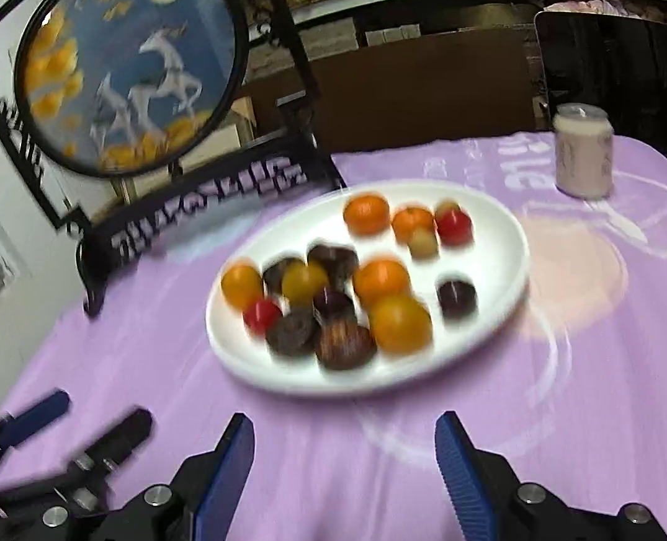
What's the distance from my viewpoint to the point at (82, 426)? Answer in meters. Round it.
That's 0.28 m.
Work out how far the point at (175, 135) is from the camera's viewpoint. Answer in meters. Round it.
That's 0.43 m.
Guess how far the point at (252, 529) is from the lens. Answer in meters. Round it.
Maybe 0.17 m.
